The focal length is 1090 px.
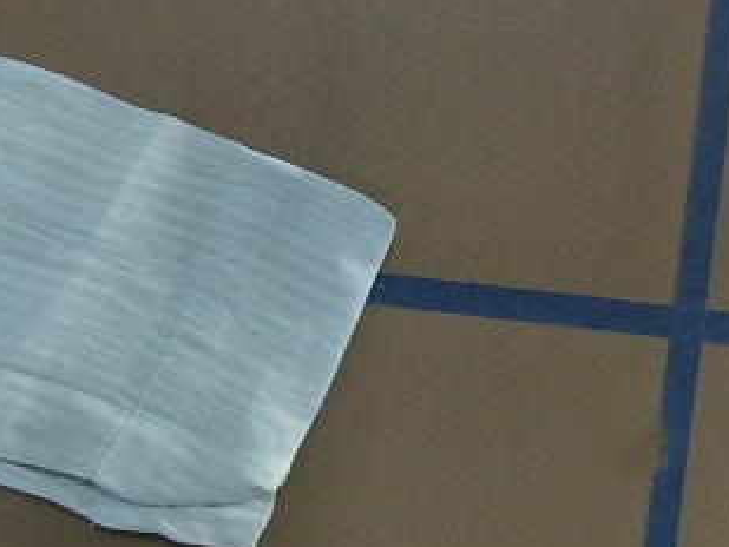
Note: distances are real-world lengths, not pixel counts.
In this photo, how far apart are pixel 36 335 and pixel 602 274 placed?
17.1 centimetres

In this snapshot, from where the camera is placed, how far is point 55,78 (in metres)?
0.339

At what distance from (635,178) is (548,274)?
1.55 inches

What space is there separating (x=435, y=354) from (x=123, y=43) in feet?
0.437

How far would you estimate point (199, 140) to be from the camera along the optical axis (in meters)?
0.336

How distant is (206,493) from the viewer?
1.054ft

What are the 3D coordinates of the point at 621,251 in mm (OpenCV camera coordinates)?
(78, -7, 330)

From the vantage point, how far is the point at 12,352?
0.328m

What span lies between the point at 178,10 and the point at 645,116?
145mm

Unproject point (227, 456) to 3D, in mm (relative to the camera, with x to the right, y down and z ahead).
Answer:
(-41, 54, 322)

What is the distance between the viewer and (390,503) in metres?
0.326

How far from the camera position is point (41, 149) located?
0.337 m

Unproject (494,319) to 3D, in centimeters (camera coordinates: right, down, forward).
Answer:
(3.9, 1.4, 33.0)

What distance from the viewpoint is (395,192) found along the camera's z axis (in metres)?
0.334

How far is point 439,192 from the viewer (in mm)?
333

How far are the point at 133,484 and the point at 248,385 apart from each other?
0.045m

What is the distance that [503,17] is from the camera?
337mm

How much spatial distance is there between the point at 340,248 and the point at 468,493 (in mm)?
83
